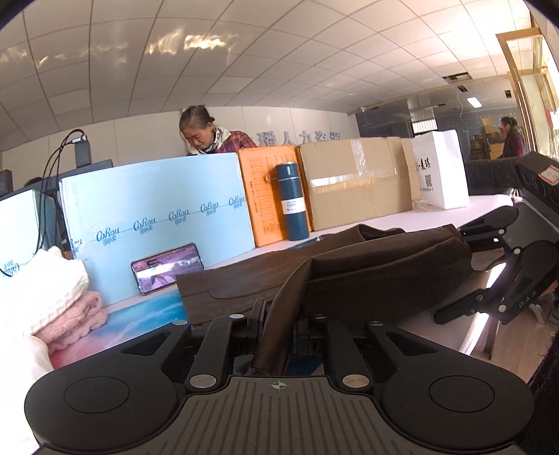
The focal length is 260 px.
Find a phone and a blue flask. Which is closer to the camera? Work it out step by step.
Phone: pixel (168, 268), depth ≈ 53.7 cm
Blue flask: pixel (292, 203), depth ≈ 73.5 cm
Comparison: 53.7 < 73.5
Closer to the camera: phone
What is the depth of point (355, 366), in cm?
6.5
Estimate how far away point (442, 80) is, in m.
3.69
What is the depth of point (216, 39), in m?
2.14
